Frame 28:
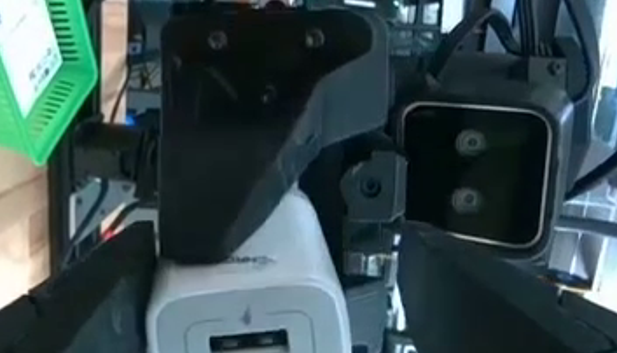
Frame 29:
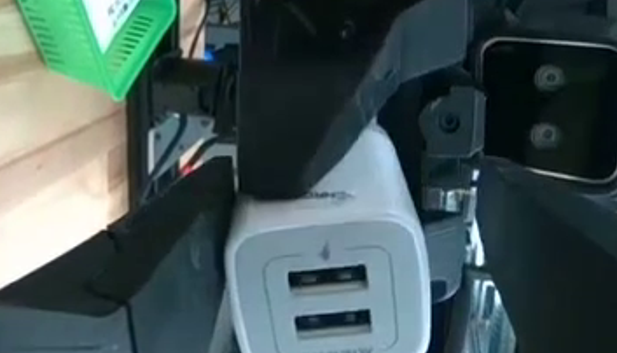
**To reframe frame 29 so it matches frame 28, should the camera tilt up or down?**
Up.

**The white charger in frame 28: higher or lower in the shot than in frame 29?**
Lower.

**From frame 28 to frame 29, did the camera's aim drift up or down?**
Down.

